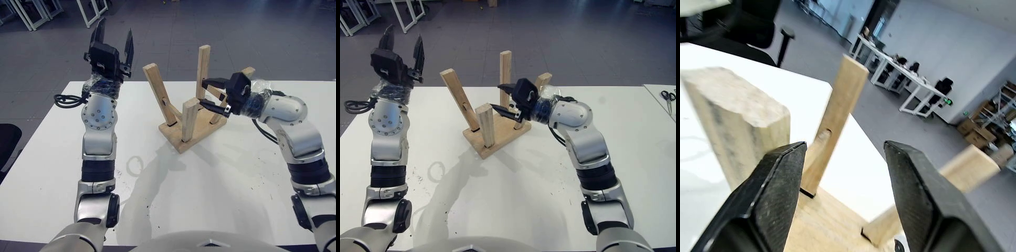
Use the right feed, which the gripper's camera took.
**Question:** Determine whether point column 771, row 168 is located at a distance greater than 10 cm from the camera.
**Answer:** no

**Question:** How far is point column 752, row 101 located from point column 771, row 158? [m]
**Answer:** 0.03 m

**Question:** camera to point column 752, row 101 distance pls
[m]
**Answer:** 0.08 m

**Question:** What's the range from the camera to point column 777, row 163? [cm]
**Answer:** 7 cm

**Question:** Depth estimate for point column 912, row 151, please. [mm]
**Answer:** 72 mm

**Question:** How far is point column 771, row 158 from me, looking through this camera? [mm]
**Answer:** 69 mm

